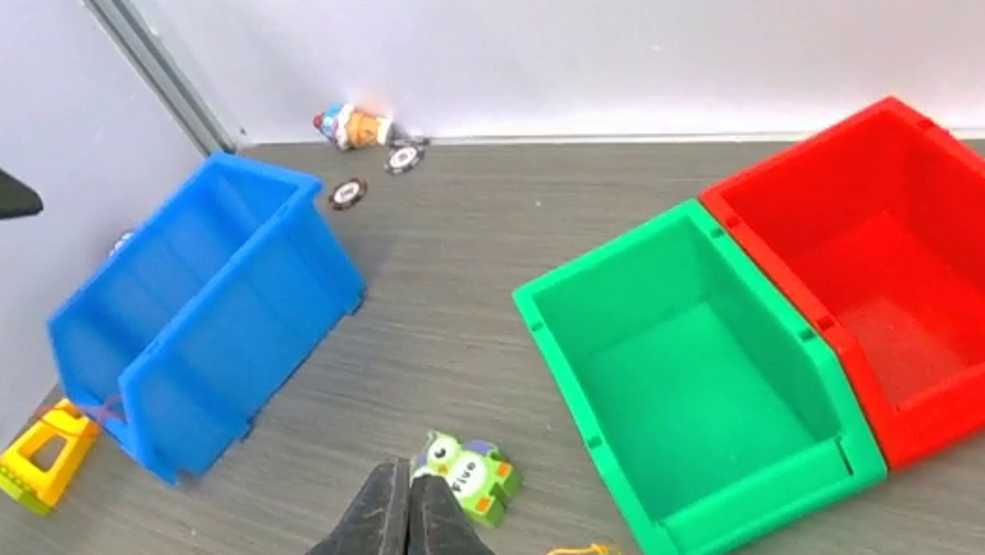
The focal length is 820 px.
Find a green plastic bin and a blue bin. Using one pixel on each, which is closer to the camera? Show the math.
Green plastic bin: at (698, 377), depth ≈ 48.8 cm
Blue bin: at (183, 333), depth ≈ 56.4 cm
Comparison: 48.8 < 56.4
Closer: green plastic bin
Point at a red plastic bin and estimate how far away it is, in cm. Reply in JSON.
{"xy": [942, 269], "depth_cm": 45.8}
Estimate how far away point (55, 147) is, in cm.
83.0
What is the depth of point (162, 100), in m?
0.912
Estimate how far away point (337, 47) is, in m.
0.756
